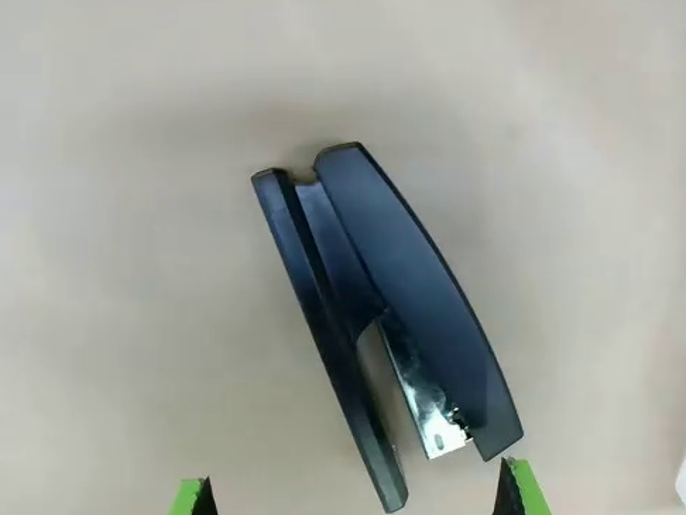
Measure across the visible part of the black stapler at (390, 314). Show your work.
Physical size ≈ 4.5 cm
Edges: (318, 345), (458, 286)
Size in pixels = √((458 - 318)² + (345 - 286)²) = 152 px
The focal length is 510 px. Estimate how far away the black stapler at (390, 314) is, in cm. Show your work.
Depth = focal length · physical size / size in pixels = 510 · 4.5 / 152 = 15.1 cm
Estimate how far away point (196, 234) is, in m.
0.17
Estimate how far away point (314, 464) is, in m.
0.20
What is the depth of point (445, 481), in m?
0.20
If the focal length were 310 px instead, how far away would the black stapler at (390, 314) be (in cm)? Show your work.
Depth = focal length · physical size / size in pixels = 310 · 4.5 / 152 = 9.2 cm
